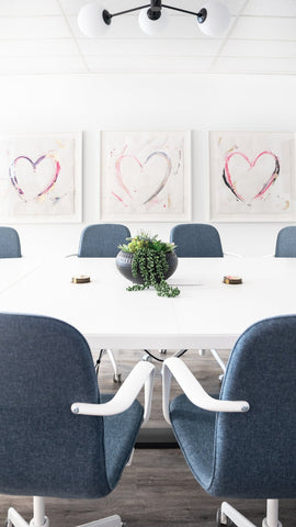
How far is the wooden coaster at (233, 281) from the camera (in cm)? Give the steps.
Edge pixels: (222, 280), (242, 280)
Actual size ≈ 9.6 cm
Size in the image = 242 − 222 = 20 px
Focal length ≈ 390 px
Depth = focal length × actual size / size in the image = 390 × 9.6 / 20 = 187.2 cm
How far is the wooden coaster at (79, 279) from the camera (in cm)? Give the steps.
Edge pixels: (71, 280), (90, 279)
Actual size ≈ 9.5 cm
Size in the image = √((90 − 71)² + (280 − 279)²) = 19 px
Depth = focal length × actual size / size in the image = 390 × 9.5 / 19 = 195.0 cm
